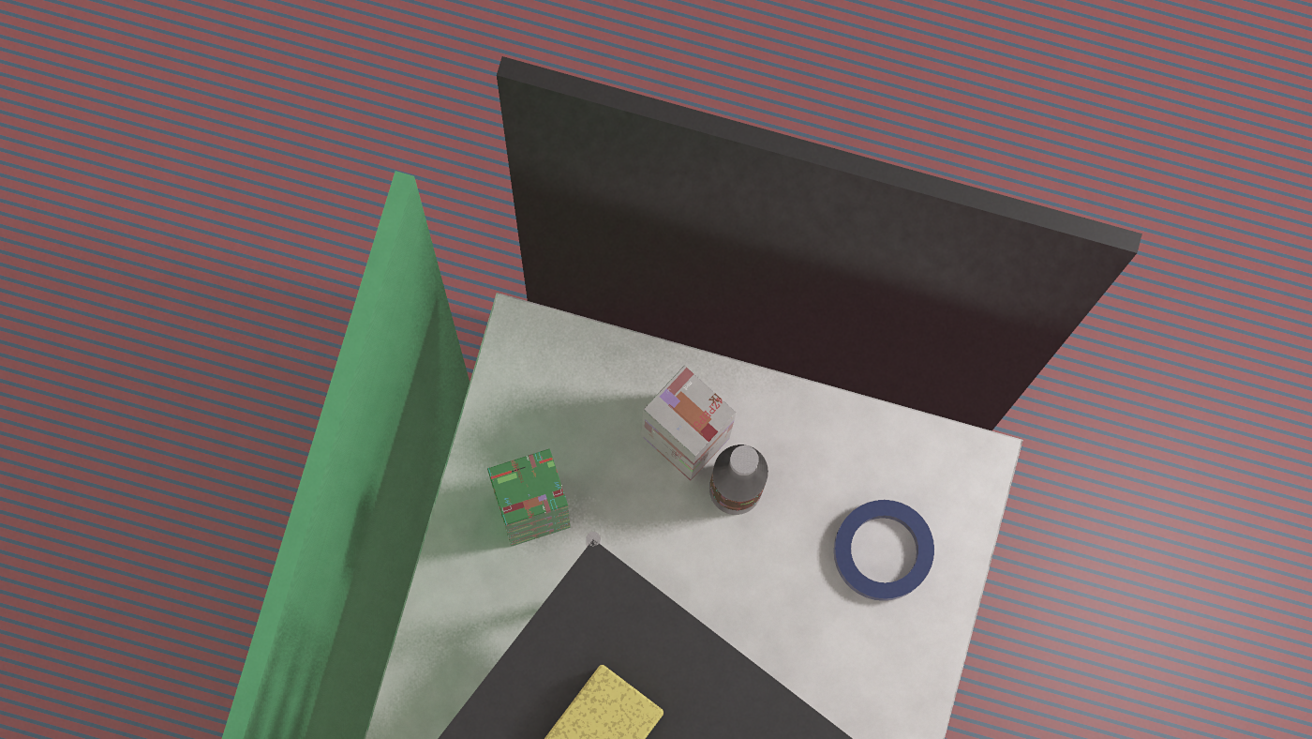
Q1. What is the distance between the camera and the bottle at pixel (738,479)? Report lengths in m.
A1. 3.2 meters.

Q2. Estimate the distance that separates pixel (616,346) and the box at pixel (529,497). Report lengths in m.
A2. 0.3 meters.

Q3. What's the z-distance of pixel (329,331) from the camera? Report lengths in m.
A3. 4.3 meters.

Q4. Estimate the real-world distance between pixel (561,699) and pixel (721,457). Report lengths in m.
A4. 0.5 meters.

